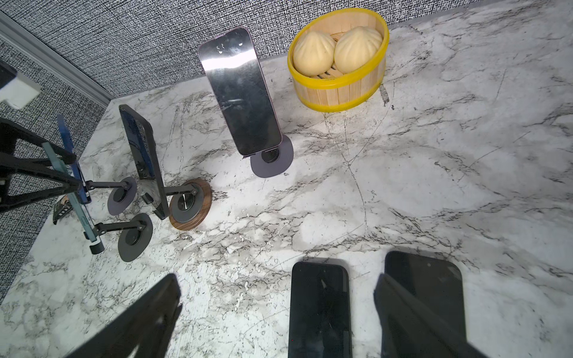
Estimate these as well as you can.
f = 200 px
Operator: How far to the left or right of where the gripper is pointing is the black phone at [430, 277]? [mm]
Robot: right: 165
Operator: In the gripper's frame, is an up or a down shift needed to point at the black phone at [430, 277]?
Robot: down
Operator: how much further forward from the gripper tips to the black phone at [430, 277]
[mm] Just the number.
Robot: 88
